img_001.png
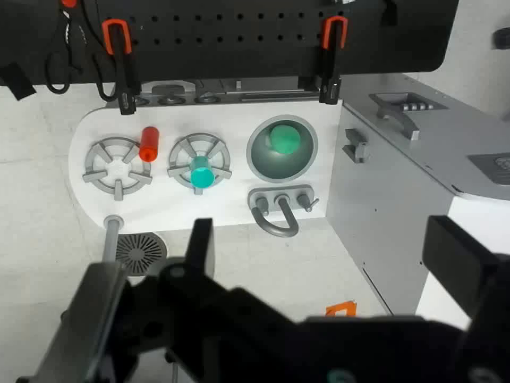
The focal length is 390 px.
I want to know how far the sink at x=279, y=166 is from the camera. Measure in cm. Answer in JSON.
{"value_cm": 91.4}
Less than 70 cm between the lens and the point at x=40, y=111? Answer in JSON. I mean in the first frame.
{"value": false}
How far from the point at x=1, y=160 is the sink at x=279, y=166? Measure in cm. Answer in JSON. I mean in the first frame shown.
{"value_cm": 90.8}
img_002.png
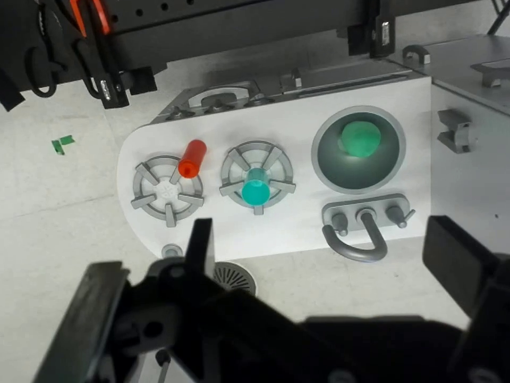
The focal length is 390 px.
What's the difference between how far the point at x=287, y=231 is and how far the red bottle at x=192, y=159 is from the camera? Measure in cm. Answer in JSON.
{"value_cm": 14.0}
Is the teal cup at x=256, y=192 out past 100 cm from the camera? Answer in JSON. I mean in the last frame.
{"value": false}
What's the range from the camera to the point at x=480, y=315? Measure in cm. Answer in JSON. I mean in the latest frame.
{"value_cm": 8.9}
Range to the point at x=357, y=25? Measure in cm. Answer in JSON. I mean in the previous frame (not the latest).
{"value_cm": 52.5}
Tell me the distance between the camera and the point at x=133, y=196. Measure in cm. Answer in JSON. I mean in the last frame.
{"value_cm": 75.9}
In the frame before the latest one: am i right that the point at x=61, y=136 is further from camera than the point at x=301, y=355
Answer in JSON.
{"value": true}
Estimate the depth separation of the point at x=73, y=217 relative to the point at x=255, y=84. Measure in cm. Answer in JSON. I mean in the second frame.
{"value_cm": 46.8}
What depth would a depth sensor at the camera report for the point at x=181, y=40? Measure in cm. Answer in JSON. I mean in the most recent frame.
{"value_cm": 40.0}
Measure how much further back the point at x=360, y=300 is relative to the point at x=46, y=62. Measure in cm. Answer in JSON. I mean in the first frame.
{"value_cm": 155.7}
